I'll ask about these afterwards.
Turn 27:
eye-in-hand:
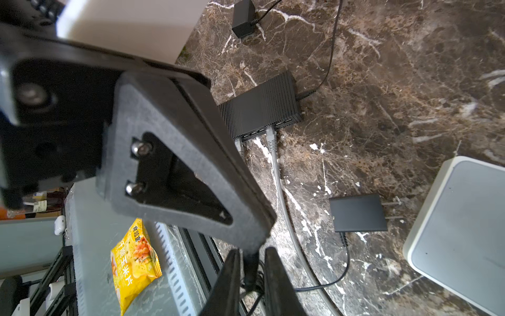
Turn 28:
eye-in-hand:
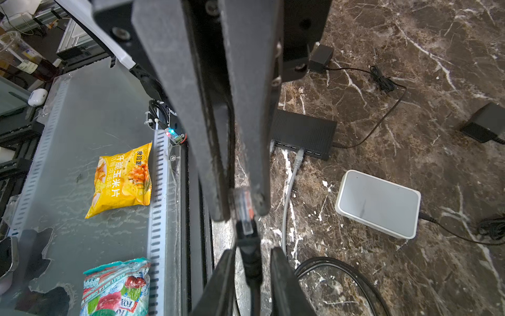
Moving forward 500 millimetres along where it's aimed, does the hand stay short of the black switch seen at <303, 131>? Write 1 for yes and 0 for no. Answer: 0
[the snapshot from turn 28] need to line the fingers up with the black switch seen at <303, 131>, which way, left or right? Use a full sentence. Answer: Measured against the claw, the black switch seen at <303, 131> lies right.
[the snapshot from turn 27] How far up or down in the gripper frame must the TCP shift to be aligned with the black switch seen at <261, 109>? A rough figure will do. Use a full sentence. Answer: To bring the jaws onto the black switch seen at <261, 109> vertically in the wrist view, the gripper should travel 27 millimetres up.
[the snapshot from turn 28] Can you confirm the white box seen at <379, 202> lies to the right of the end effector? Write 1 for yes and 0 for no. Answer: 1
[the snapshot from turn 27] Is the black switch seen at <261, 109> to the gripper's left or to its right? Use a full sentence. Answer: To center on the black switch seen at <261, 109>, the arm must translate right.
